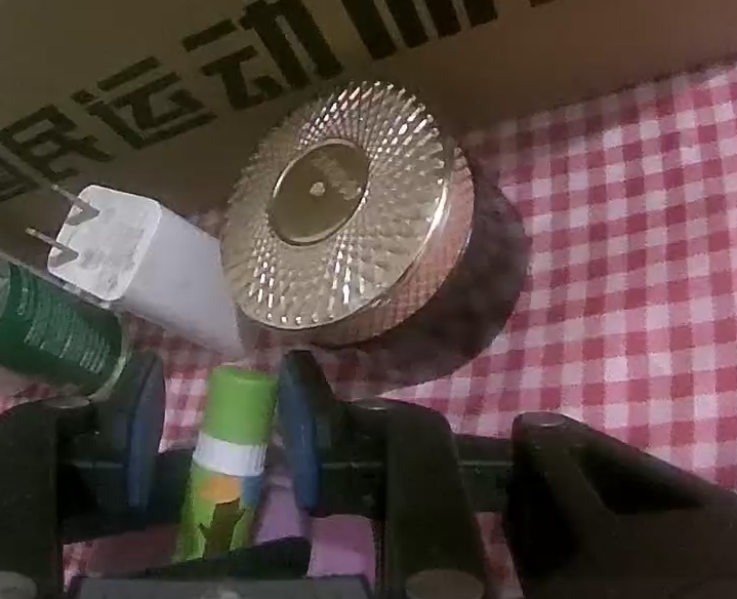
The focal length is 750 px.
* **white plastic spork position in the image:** White plastic spork not found
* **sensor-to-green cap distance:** 141 mm
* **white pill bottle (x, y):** Not visible
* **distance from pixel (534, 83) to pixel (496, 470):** 102 mm
